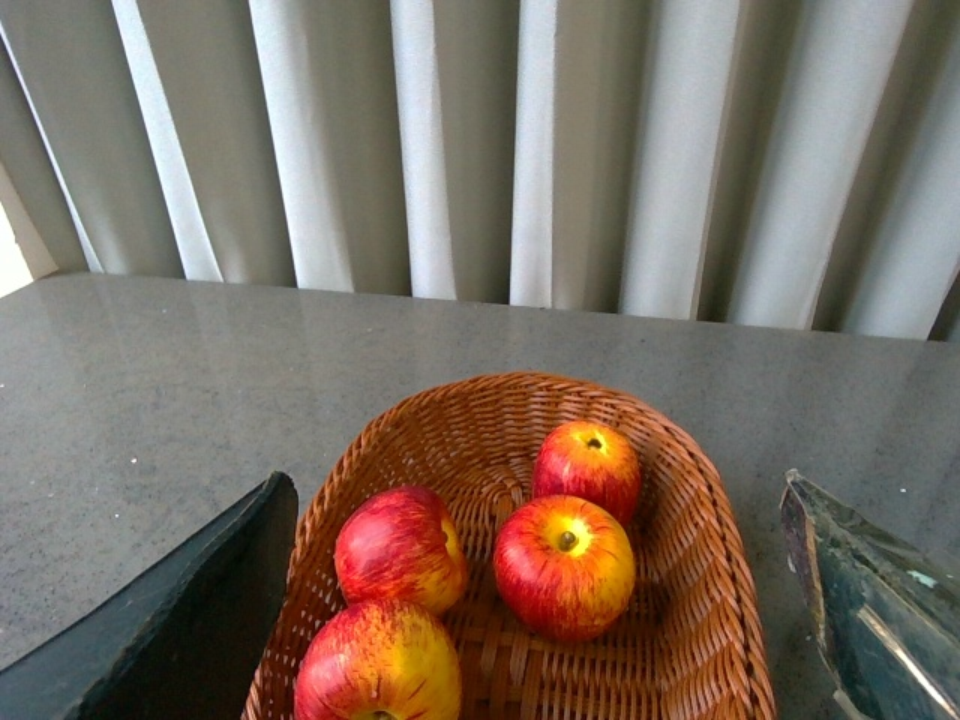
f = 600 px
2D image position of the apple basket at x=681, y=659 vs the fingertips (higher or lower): lower
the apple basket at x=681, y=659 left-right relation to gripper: right
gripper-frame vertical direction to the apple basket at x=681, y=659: down
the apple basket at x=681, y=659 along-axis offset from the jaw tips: 112 millimeters
